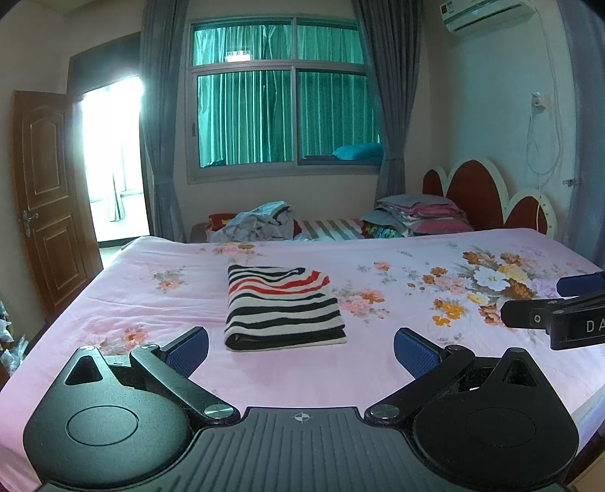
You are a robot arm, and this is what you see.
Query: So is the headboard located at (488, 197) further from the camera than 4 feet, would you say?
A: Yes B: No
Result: A
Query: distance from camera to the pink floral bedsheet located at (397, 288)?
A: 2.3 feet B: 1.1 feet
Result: A
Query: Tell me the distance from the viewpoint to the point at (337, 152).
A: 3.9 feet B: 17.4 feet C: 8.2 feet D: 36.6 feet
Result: C
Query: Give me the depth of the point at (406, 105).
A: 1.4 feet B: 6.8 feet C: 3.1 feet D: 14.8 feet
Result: B
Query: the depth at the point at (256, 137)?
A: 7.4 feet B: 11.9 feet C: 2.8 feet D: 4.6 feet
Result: A
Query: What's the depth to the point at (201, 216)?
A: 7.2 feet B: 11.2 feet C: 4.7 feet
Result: A
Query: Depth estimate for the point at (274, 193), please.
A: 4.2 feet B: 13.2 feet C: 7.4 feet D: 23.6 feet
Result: C
